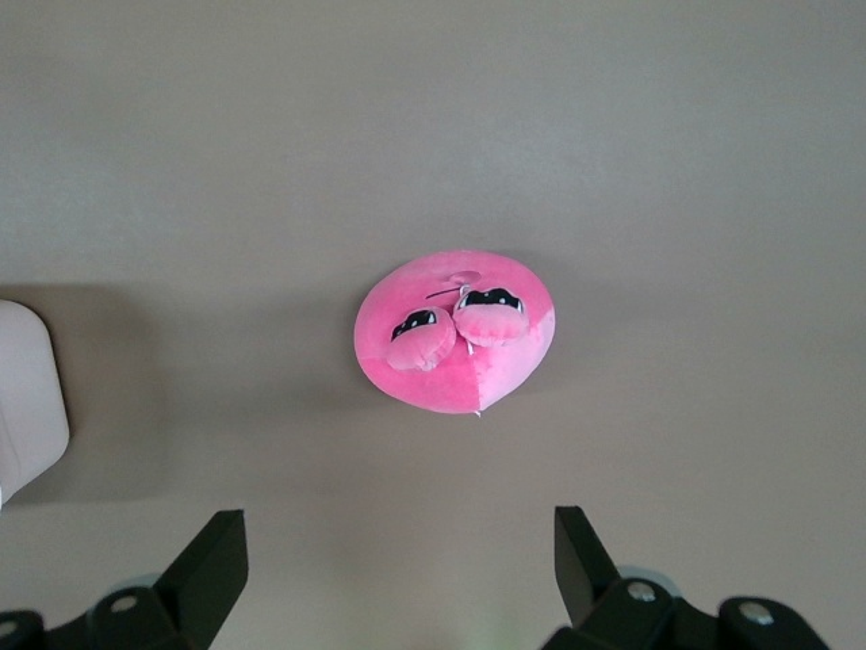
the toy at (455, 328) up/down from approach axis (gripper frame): 3.0 centimeters up
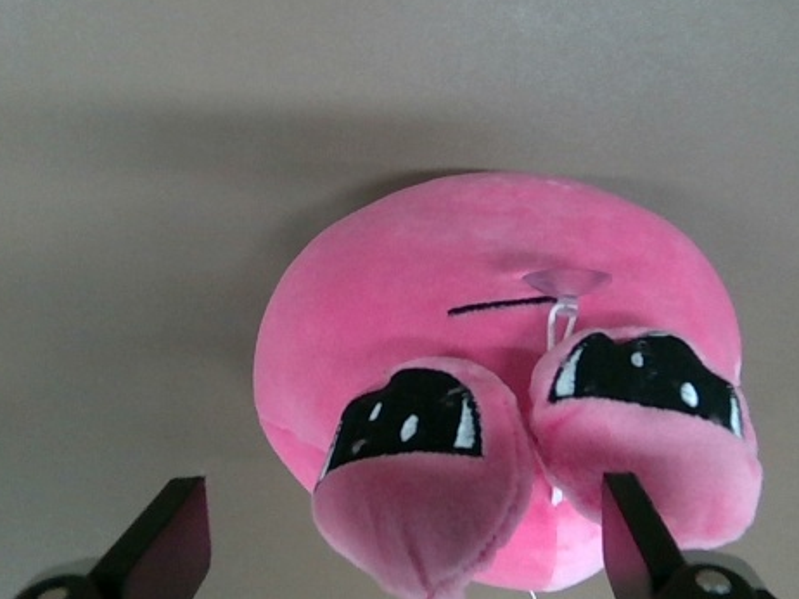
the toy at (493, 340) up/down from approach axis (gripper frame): 2.6 centimeters up
